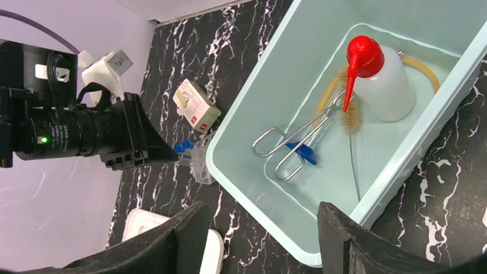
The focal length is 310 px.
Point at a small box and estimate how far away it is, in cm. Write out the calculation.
Pixel: (198, 109)
Edges: (185, 116), (206, 95)
Apparent span = √((206 − 185)² + (116 − 95)²) = 30 px
Physical span ≈ 6.0 cm
Distance from the camera = focal length × physical span / apparent span = 310 × 6.0 / 30 = 62.0 cm
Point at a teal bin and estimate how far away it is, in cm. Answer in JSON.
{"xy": [444, 31], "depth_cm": 32.2}
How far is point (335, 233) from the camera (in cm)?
10.4
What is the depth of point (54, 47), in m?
0.66
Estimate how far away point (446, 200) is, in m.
0.36
